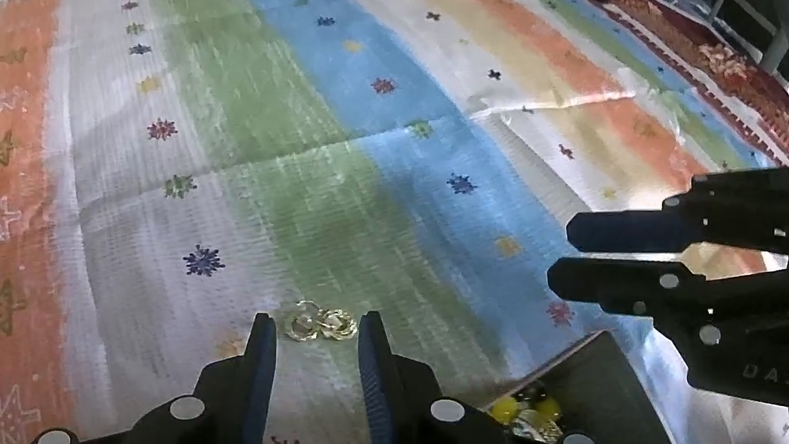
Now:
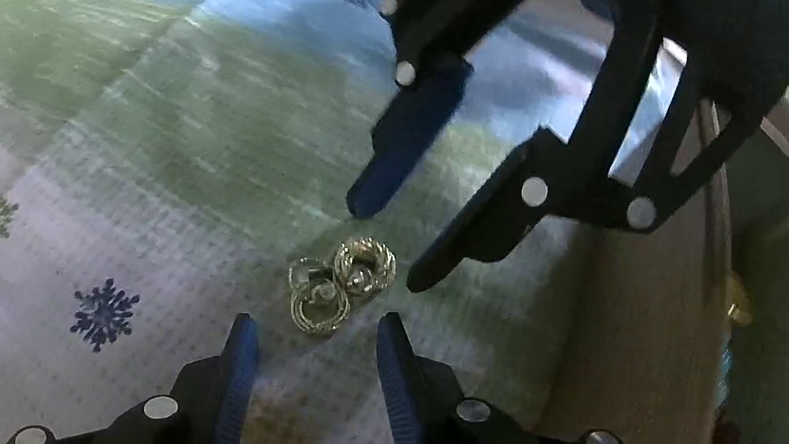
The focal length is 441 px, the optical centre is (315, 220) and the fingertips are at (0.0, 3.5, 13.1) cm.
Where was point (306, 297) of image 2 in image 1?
[297, 318]
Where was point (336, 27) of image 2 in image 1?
[427, 194]
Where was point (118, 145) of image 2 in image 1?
[264, 192]
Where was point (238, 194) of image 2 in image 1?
[305, 254]
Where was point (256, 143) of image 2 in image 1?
[331, 235]
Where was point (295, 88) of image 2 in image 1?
[374, 218]
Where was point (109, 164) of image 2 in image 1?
[253, 198]
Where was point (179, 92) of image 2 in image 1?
[314, 185]
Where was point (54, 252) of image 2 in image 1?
[199, 220]
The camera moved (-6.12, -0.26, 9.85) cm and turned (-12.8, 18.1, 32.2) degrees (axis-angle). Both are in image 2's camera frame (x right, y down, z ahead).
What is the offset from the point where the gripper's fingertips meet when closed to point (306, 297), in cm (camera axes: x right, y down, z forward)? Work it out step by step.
In image 1: (297, 318)
Lens distortion: small
Corrected for the turn = (297, 318) rotated by (12.8, -18.1, -32.2) degrees = (191, 258)
Disparity in x = 191 - 306 = -115 px
Pixels from centre = 191 - 315 = -124 px
Depth = (focal length · move right - pixels from centre · move ahead) / disparity = (441 · (-6.12) - (-124) · 9.85) / (-115) = (-2698.92 - (-1221.4)) / (-115) = -1477.52 / (-115) = 12.8 cm
Right of the camera = (x - centre x) · depth / focal length = (306 - 315) · 12.8 / 441 = -0.3 cm
Down from the camera = (y - centre y) · depth / focal length = (297 - 220) · 12.8 / 441 = 2.2 cm
Offset = (right, down, depth) - fingertips = (-0.3, 2.2, 12.8) - (0.0, 3.5, 13.1) = (-0.3, -1.3, -0.3) cm
Would the fingertips close on that exact spot? maybe
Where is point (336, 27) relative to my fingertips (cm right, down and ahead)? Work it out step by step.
In image 1: (427, 194)
Lens distortion: small
Corrected for the turn = (427, 194) rotated by (12.8, -18.1, -32.2) degrees = (234, 79)
Disparity in x = 234 - 336 = -102 px
Pixels from centre = 234 - 315 = -81 px
Depth = (focal length · move right - pixels from centre · move ahead) / disparity = (441 · (-6.12) - (-81) · 9.85) / (-102) = (-2698.92 - (-797.85)) / (-102) = -1901.07 / (-102) = 18.6 cm
Right of the camera ≈ 0.9 cm
Down from the camera ≈ -8.7 cm
Offset = (right, down, depth) - fingertips = (0.9, -8.7, 18.6) - (0.0, 3.5, 13.1) = (0.9, -12.2, 5.5) cm
Would the fingertips close on that exact spot? no
